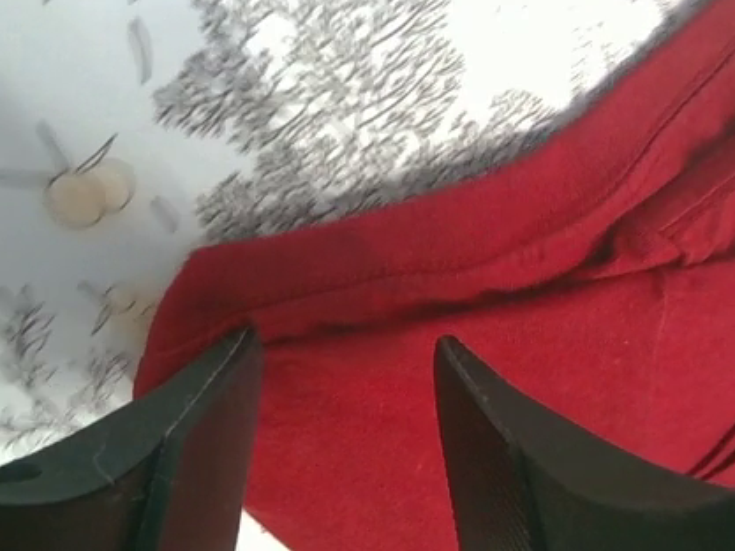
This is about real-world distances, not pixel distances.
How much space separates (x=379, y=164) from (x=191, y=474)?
75 mm

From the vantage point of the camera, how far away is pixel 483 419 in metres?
0.099

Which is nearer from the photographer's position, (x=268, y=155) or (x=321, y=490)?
(x=268, y=155)

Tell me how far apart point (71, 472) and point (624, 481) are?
0.059 meters

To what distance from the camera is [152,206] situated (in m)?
0.127

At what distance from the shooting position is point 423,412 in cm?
17.4

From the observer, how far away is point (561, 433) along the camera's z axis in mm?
92

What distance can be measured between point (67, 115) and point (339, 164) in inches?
2.01

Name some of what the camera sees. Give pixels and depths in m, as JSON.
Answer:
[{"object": "red cloth", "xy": [642, 312], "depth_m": 0.181}]

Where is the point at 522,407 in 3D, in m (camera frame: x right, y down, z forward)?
(0.022, 0.019, 0.101)

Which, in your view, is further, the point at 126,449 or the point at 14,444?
the point at 14,444

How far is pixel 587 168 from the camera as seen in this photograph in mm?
157

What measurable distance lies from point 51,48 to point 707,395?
0.670 feet

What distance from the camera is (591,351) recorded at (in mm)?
184

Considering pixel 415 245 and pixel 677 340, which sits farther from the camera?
pixel 677 340

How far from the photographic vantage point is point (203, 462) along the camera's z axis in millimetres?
99

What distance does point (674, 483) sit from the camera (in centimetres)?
7.3

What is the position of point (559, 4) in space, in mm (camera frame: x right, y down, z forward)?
(39, -55, 139)
